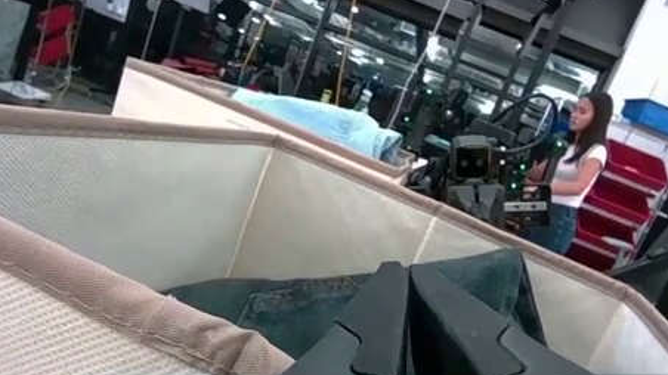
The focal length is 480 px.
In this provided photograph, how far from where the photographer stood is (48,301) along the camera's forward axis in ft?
0.42

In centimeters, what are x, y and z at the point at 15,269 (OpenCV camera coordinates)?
(-8.5, 2.2, 13.1)

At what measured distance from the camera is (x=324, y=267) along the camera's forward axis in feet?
1.40

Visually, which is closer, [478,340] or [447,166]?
[478,340]

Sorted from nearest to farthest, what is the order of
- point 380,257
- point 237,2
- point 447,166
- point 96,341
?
point 96,341, point 380,257, point 447,166, point 237,2

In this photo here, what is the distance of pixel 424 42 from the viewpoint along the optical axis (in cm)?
411.2

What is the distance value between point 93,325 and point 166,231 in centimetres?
23.3

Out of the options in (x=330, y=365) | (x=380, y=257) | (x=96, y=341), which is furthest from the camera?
(x=380, y=257)

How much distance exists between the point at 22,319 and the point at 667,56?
4727 millimetres

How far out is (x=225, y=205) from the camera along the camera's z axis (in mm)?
408

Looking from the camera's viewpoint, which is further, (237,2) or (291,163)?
(237,2)

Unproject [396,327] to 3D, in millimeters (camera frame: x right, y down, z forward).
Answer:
(10, 21, 72)

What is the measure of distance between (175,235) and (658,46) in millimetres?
4587

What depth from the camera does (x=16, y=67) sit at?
3.39 metres

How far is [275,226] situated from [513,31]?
13.417ft

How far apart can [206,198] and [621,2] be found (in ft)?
15.32

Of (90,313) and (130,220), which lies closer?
(90,313)

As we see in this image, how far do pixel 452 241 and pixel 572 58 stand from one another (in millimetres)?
4316

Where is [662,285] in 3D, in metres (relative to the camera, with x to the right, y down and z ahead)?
(0.476, 0.142, 0.659)

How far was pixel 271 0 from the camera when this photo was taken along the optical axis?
431.1cm

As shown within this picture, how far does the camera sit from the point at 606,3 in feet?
13.12

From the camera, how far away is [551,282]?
365mm

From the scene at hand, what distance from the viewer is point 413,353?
9.1 centimetres
